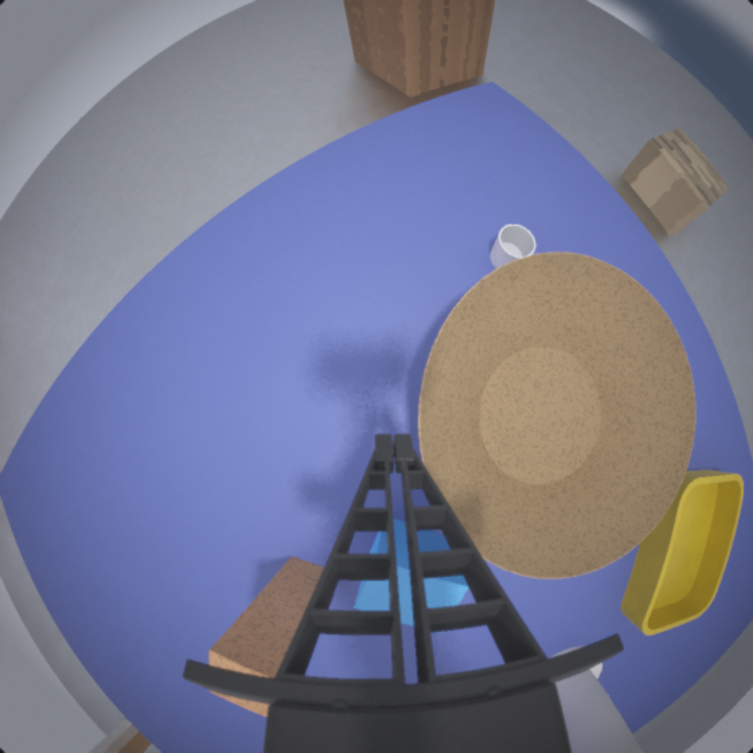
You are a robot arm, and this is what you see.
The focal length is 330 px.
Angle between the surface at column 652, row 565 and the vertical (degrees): 0
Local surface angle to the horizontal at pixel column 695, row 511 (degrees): 0
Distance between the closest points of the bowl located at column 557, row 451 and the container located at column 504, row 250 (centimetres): 3.9
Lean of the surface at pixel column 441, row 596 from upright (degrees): 90
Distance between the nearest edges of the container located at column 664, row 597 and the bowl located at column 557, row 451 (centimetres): 6.1
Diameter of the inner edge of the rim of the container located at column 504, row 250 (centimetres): 3.1
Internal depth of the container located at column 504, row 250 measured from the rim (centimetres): 3.1
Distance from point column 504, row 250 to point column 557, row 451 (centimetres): 17.7
